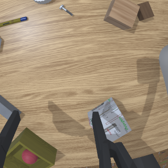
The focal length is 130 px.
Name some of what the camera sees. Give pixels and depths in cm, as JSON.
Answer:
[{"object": "box", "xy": [111, 119], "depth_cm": 22.4}, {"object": "block", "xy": [3, 106], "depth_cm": 22.9}, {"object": "ball", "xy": [29, 157], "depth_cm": 25.4}, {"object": "cube", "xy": [121, 12], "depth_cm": 17.9}, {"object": "bolt", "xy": [65, 9], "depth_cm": 20.2}, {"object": "pen", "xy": [3, 24], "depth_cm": 19.8}]

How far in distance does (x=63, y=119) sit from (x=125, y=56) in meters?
0.17

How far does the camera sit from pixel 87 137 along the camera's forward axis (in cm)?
28.8

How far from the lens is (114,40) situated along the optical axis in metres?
0.23

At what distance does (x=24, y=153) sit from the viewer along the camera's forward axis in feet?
0.85

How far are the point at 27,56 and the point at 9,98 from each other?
0.10 m

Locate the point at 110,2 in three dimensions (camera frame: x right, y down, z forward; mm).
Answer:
(51, -145, 208)

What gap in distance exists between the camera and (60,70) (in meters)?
0.24

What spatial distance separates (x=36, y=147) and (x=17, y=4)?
11.30 inches

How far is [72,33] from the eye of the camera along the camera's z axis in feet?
0.73

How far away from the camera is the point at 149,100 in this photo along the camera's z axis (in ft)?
0.89

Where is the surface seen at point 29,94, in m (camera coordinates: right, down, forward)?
(-0.108, 0.021, 0.249)

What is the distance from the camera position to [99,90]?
0.26 meters

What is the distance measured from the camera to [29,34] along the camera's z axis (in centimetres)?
21.6
